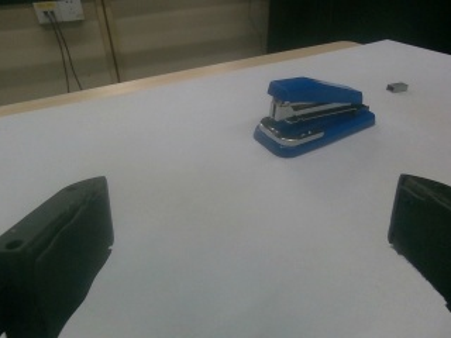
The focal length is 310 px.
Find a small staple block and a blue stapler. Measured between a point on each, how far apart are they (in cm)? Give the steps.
Small staple block: pixel (399, 88), depth ≈ 40.3 cm
Blue stapler: pixel (320, 113), depth ≈ 30.4 cm
Gap in the image plane ≈ 14.8 cm
Depth gap = 40.3 - 30.4 = 9.9 cm
Total distance = √(gap in the image plane² + depth gap²) = √(14.8² + 9.9²) = 17.8 cm
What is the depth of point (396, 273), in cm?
18.6
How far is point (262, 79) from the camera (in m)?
0.444
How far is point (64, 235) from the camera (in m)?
0.065
